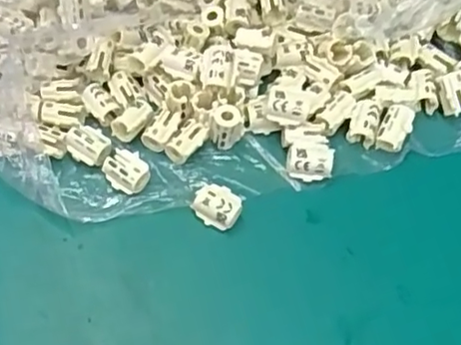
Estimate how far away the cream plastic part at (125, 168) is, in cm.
32.2
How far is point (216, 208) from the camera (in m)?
0.303
